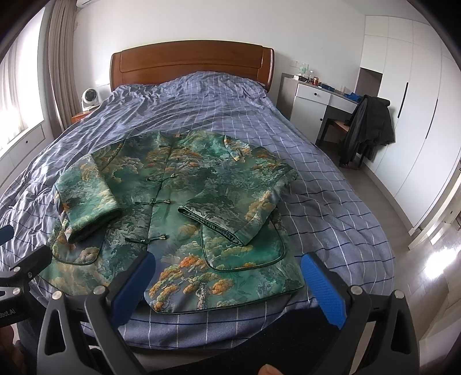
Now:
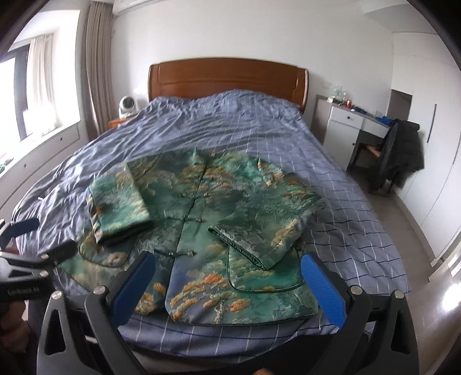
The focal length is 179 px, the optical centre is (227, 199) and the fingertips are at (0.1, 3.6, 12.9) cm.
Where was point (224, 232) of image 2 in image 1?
[195, 211]
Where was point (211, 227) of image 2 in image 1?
[180, 207]
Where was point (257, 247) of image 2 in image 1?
[231, 223]
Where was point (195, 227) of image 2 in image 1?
[165, 209]
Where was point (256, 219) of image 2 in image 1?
[227, 194]
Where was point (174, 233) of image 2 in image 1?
[144, 218]
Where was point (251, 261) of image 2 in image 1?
[227, 237]
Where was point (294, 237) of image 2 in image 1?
[269, 209]
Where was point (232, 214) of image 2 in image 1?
[202, 192]
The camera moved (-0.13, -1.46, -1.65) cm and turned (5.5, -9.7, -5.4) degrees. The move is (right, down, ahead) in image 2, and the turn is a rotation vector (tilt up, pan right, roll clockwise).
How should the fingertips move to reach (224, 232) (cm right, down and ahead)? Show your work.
Match in image 1: (195, 211)
Lens distortion: small
Without the rotation = (195, 211) rotated by (-5.5, 9.7, 5.4) degrees = (224, 226)
Parallax in y = 226 − 232 = -6 px, too small to triangulate
Estimated depth ≈ 32.9 cm
Right of the camera ≈ -0.5 cm
Down from the camera ≈ 6.3 cm
Offset = (right, down, depth) − fingertips = (-0.5, 6.3, 32.9) − (0.1, 3.6, 12.9) = (-0.6, 2.7, 20.0) cm
Between the fingers? no
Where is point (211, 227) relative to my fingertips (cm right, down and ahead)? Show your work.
Match in image 1: (180, 207)
Lens distortion: small
Without the rotation = (180, 207) rotated by (-5.5, 9.7, 5.4) degrees = (210, 221)
Parallax in y = 221 − 227 = -6 px, too small to triangulate
Estimated depth ≈ 34.7 cm
Right of the camera ≈ -3.2 cm
Down from the camera ≈ 5.6 cm
Offset = (right, down, depth) − fingertips = (-3.2, 5.6, 34.7) − (0.1, 3.6, 12.9) = (-3.3, 2.0, 21.8) cm
Between the fingers? no
